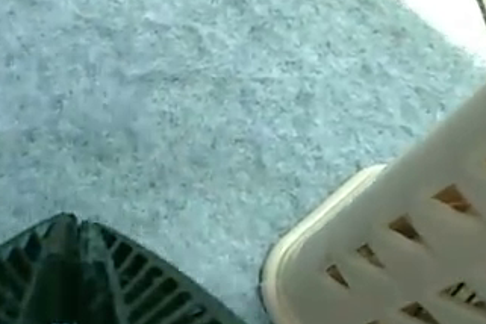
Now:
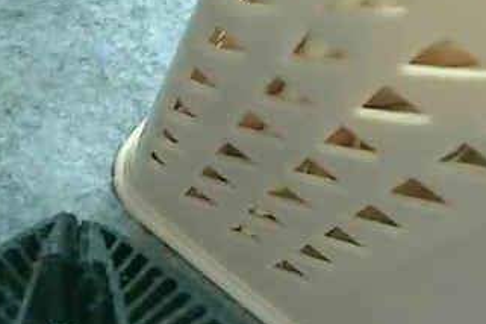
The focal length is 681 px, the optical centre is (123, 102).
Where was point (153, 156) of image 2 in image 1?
[331, 271]
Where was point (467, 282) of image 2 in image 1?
out of view
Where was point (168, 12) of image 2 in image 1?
[336, 104]
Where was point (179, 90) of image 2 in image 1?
[410, 201]
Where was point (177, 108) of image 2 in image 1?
[394, 222]
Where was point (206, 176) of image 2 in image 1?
[408, 312]
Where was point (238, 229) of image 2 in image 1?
out of view
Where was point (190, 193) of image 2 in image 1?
out of view
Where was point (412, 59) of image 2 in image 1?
out of view
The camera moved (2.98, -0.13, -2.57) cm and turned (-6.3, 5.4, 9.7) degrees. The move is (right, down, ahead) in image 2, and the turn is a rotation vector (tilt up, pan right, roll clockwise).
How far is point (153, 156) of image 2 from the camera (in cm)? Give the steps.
Match in image 1: (331, 271)
Lens distortion: small
Corrected for the turn = (331, 271) rotated by (6.3, -5.4, -9.7) degrees = (278, 160)
Shift in x = 278 − 153 = 125 px
Pixels from centre = 278 − 123 = 155 px
Depth = (focal length × move right − pixels from centre × move ahead) ÷ shift = (681 × 2.98 − 155 × (-2.57)) ÷ 125 = (2029.38 − (-398.35)) ÷ 125 = 2427.73 ÷ 125 = 19.4 cm
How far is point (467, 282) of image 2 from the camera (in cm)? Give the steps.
Match in image 1: out of view, so can't triangulate
Depth by eye ≈ 13.9 cm
